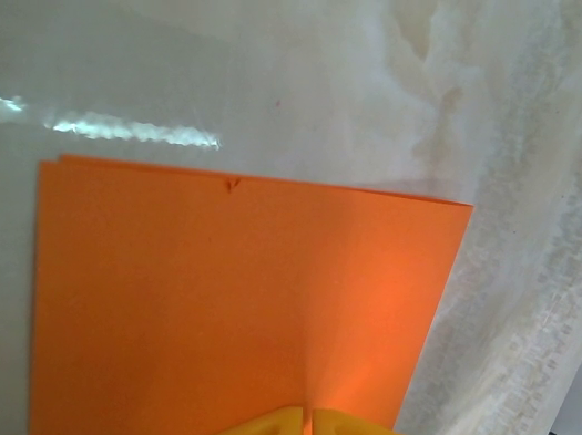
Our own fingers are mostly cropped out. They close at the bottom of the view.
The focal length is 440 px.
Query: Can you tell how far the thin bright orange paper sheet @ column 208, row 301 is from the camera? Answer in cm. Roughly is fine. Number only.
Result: 6
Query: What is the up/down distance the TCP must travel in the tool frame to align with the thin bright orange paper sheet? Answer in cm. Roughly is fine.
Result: up by 4
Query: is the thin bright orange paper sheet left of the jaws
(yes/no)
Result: Yes.
